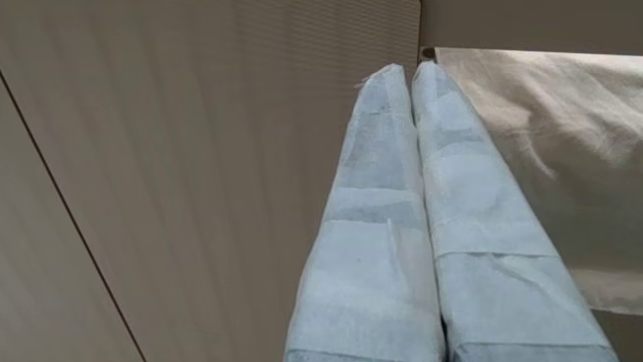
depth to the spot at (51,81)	63.0 cm.
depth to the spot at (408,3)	50.6 cm.
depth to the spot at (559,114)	78.6 cm.
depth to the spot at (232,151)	67.1 cm.
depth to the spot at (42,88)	63.9 cm.
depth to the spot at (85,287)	92.6 cm.
